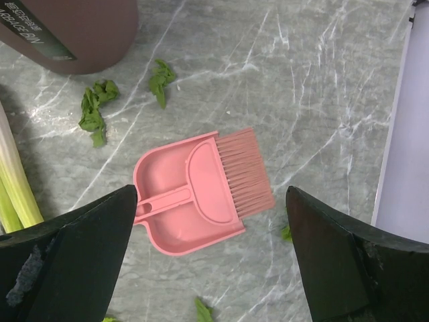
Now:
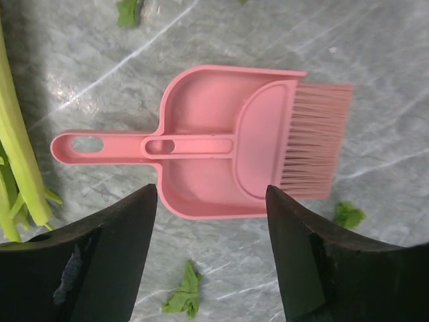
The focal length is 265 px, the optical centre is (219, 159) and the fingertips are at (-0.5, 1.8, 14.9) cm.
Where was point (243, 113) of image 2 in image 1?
[188, 169]
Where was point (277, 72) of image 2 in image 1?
[199, 136]
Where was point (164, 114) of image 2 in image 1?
[138, 186]
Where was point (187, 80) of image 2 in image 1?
[146, 162]
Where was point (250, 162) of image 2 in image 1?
[207, 198]
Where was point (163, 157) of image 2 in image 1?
[146, 216]
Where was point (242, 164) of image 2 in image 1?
[202, 202]
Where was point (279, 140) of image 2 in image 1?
[220, 177]
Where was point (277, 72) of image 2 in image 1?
[199, 137]
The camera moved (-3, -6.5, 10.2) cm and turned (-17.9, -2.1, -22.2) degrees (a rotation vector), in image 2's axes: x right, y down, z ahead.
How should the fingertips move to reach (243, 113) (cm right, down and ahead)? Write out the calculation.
Same point in image 1: (188, 169)
Lens distortion: small
With the camera's turn undone = (188, 169) rotated by (17.9, 2.1, 22.2) degrees = (211, 75)
Shift in y = 75 - 113 = -38 px
Pixels from centre = 75 - 159 = -84 px
Depth = (focal length * move down - pixels from centre * move ahead) / shift = (265 * (-6.5) - (-84) * 10.2) / (-38) = (-1722.5 - (-856.8)) / (-38) = -865.7 / (-38) = 22.8 cm
Right of the camera = (x - centre x) * depth / focal length = (243 - 219) * 22.8 / 265 = 2.1 cm
Down from the camera = (y - centre y) * depth / focal length = (113 - 159) * 22.8 / 265 = -4.0 cm
Offset = (right, down, depth) - fingertips = (2.1, -4.0, 22.8) - (-0.5, 1.8, 14.9) = (2.6, -5.8, 7.9) cm
Is that point where the fingertips would close? no
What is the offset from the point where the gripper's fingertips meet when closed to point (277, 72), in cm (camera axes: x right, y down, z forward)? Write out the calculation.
Same point in image 1: (199, 136)
Lens distortion: small
With the camera's turn undone = (199, 136) rotated by (17.9, 2.1, 22.2) degrees = (235, 45)
Shift in x = 235 - 277 = -42 px
Pixels from centre = 235 - 219 = 16 px
Depth = (focal length * move right - pixels from centre * move ahead) / shift = (265 * (-3) - 16 * 10.2) / (-42) = (-795 - 163.2) / (-42) = -958.2 / (-42) = 22.8 cm
Right of the camera: about 5.1 cm
Down from the camera: about -7.6 cm
Offset = (right, down, depth) - fingertips = (5.1, -7.6, 22.8) - (-0.5, 1.8, 14.9) = (5.6, -9.4, 7.9) cm
Is that point where the fingertips would close? no
